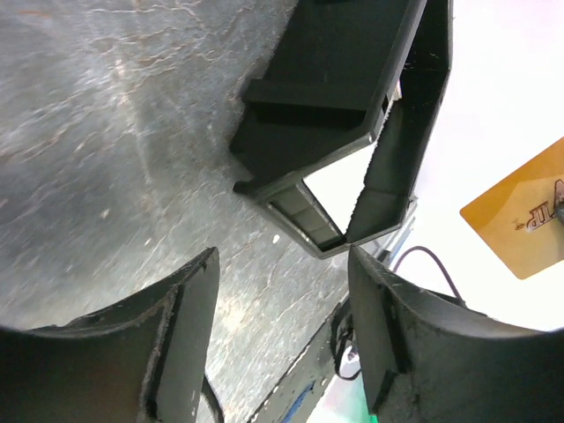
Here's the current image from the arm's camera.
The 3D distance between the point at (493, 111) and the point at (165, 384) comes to 25.5 inches.
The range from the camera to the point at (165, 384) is 3.5 inches.
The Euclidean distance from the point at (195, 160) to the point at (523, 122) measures 23.2 inches.
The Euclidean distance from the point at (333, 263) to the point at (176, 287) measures 11.3 inches.
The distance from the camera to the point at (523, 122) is 21.9 inches.
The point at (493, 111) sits 22.5 inches from the camera.
